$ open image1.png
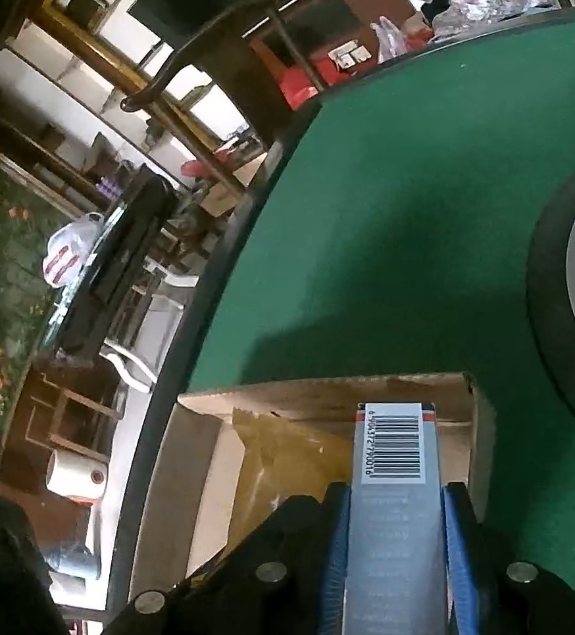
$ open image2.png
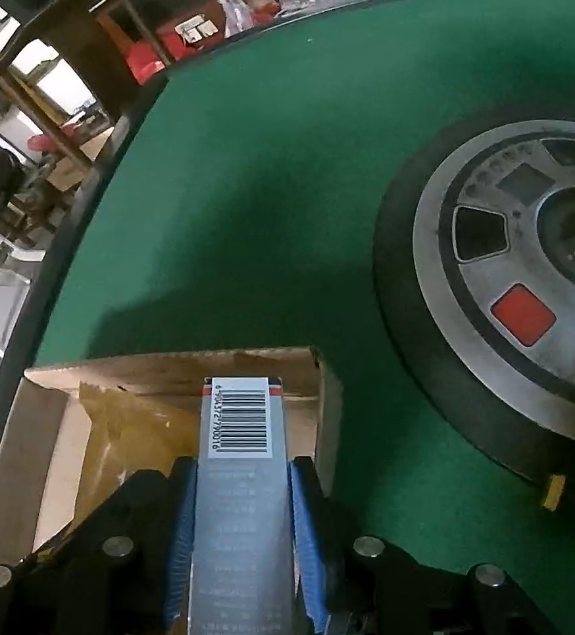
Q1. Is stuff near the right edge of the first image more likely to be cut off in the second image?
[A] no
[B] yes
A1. A

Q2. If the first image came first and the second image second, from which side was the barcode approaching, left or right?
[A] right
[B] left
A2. A

